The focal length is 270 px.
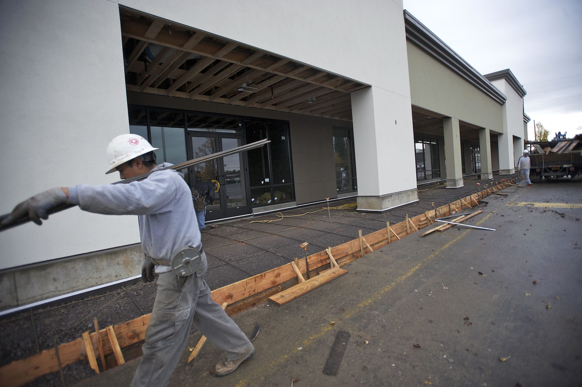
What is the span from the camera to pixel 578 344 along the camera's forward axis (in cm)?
251

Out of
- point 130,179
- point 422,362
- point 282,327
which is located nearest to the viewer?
point 130,179

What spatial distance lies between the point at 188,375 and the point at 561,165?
22.2 m

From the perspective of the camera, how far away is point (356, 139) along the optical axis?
935cm

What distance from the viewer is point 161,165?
7.78ft

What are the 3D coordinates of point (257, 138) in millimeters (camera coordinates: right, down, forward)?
(-1319, -2188, 10742)

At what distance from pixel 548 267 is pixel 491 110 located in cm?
2214

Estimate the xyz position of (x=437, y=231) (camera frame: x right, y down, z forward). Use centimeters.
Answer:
(384, 98, 712)

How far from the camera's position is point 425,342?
9.04 ft

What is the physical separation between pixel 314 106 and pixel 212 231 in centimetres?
665

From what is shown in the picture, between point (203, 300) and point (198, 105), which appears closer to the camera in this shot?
point (203, 300)

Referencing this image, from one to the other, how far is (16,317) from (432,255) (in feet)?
21.1

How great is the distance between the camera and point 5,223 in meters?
1.42

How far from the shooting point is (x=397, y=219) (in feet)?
26.5

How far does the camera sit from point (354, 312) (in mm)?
3439

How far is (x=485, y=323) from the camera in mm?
2980

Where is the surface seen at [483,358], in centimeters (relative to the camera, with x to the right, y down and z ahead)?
(173, 149, 245)

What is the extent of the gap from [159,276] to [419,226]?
7167 millimetres

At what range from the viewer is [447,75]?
586 inches

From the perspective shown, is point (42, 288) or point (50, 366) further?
point (42, 288)

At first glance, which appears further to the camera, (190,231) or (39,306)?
(39,306)

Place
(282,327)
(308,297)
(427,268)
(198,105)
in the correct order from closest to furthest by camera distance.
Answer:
(282,327) < (308,297) < (427,268) < (198,105)

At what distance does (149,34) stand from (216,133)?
15.1 feet
